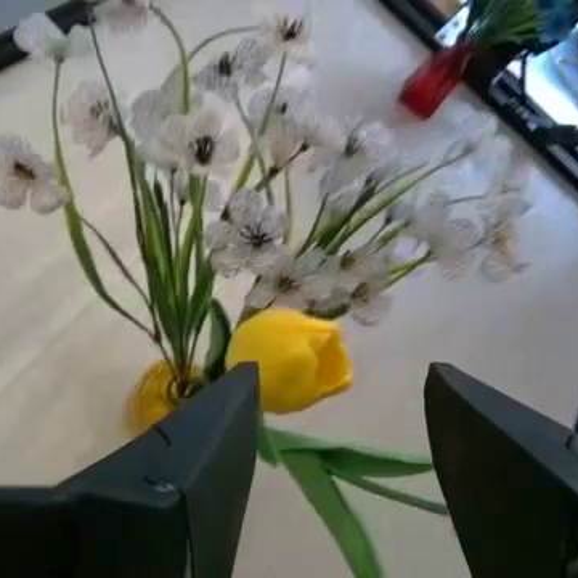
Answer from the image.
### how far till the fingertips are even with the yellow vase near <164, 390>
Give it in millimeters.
229 millimeters.

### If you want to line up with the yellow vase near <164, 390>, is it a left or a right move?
Left.

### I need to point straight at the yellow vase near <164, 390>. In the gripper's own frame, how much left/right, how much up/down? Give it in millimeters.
Left 94 millimeters and down 136 millimeters.

